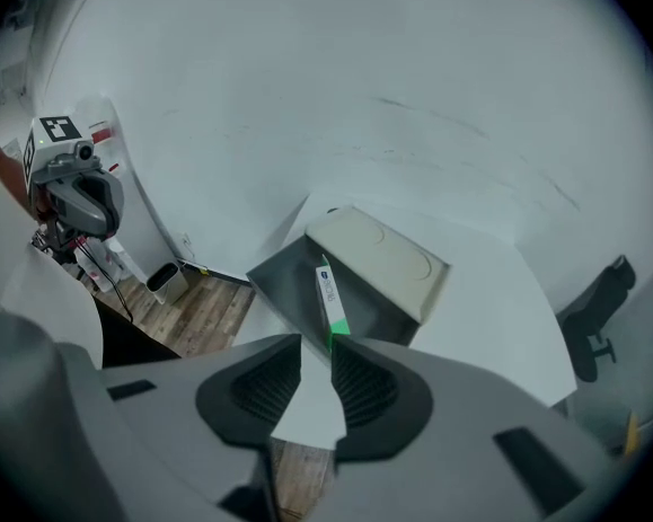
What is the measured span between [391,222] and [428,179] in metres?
0.173

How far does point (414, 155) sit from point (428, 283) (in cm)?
36.5

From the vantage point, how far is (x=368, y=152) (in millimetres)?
410

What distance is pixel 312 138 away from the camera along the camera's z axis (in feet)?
1.320

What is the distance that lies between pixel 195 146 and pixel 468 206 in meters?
0.960

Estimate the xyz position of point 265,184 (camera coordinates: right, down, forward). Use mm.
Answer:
(-208, -263, 529)

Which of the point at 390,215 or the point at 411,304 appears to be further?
the point at 390,215

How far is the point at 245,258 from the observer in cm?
85.9

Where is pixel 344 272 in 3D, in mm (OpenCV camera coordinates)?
(27, 17, 258)

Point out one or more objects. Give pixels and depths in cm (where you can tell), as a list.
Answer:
- bare white table (497, 293)
- open box (275, 276): 28.2 cm

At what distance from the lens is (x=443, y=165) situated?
0.385 metres

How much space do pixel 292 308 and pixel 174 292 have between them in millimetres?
1139

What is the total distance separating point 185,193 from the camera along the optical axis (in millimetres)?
597

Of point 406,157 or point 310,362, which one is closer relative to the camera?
point 310,362

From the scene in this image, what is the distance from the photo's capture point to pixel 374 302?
0.834 feet

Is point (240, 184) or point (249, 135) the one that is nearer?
point (249, 135)

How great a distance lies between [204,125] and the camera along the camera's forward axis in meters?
0.384

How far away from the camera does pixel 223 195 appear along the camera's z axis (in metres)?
0.585
